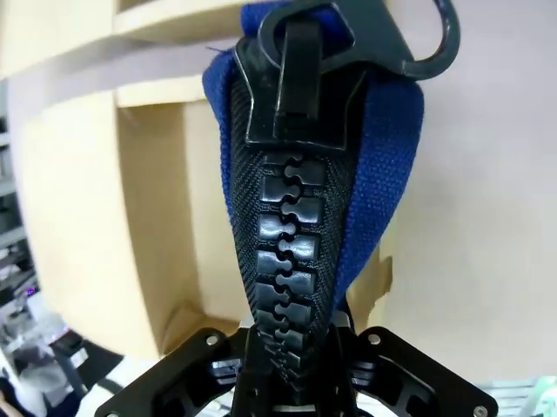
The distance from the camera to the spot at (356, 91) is 6.8 centimetres.
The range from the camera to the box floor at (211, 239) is 29.6 centimetres.
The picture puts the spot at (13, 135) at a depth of 38.4 centimetres.
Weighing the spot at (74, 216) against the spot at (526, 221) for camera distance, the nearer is the spot at (526, 221).
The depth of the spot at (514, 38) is 16.4 centimetres.
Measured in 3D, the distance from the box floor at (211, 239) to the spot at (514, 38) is 31.7 centimetres.
